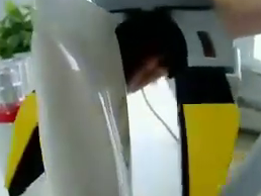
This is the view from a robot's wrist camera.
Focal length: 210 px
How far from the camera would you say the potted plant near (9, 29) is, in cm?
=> Close to 75.4cm.
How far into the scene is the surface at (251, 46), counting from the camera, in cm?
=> The surface at (251, 46) sits about 206.2cm away.
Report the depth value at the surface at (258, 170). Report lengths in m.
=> The surface at (258, 170) sits about 0.215m away.
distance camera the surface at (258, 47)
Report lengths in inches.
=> Estimated at 80.9in.
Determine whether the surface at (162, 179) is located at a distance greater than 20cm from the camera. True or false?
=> true
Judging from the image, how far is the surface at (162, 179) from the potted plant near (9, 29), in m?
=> 0.817m or so.
